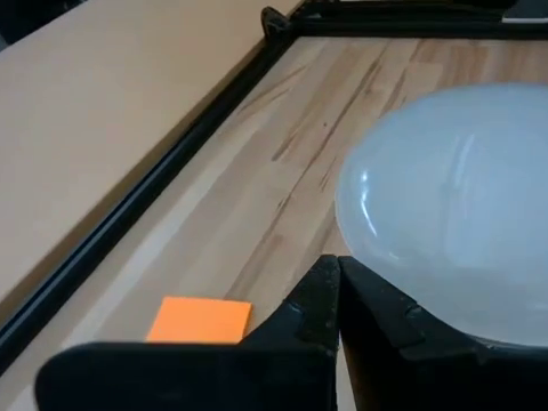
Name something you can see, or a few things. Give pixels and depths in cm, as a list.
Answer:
- globe (506, 217): 10.3 cm

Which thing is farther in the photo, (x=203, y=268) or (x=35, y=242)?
(x=35, y=242)

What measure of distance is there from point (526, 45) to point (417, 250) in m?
0.426

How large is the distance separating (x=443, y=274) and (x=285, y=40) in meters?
0.508

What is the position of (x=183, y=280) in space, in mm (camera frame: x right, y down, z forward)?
(-75, 62, 311)

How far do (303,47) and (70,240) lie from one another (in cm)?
38.9

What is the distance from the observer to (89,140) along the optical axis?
50.8cm

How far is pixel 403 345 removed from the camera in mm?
56

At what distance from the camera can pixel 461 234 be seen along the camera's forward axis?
0.105 m

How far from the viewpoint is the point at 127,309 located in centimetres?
30.6

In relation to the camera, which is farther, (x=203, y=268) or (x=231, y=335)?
(x=203, y=268)

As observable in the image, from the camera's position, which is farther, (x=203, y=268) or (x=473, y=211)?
(x=203, y=268)

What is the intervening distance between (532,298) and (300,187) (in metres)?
0.261

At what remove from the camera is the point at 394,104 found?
1.286 ft

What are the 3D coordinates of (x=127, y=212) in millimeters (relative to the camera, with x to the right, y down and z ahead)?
(-142, 7, 366)

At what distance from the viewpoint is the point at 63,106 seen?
1.973 feet

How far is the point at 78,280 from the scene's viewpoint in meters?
0.332

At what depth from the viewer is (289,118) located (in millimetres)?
424
